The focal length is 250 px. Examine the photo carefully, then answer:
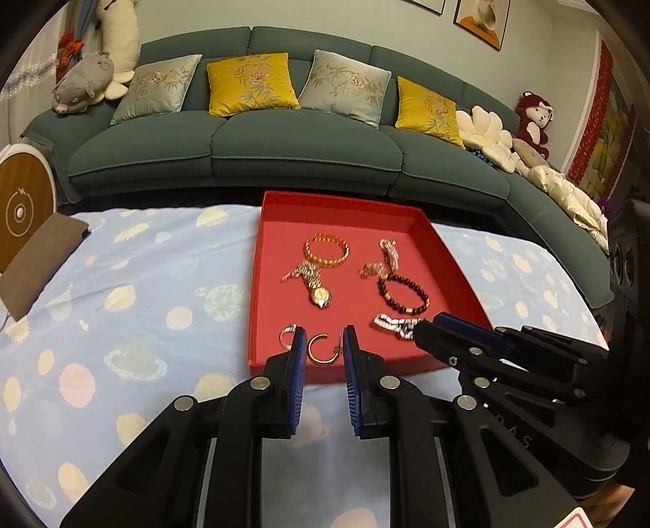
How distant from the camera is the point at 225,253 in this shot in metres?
0.292

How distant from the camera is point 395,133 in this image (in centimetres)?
98.0

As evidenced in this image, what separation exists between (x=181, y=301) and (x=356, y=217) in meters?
0.260

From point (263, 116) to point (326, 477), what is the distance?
1.059 meters

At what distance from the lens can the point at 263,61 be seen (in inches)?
33.73

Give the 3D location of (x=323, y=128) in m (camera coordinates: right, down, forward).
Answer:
(-0.013, -0.539, 0.828)

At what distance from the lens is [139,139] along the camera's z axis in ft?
2.055

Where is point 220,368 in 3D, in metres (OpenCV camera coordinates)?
(-0.092, 0.083, 0.194)

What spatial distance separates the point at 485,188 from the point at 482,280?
881 mm

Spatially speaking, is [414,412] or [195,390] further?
[195,390]

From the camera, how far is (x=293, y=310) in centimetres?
25.2

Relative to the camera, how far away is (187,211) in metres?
0.330

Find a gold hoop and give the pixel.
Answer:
[321, 350]

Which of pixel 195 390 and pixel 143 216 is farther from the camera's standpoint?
pixel 143 216

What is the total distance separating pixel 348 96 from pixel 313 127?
36.2cm

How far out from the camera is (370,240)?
360 mm

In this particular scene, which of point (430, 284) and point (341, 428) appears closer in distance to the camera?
point (341, 428)

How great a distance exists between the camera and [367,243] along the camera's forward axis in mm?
355
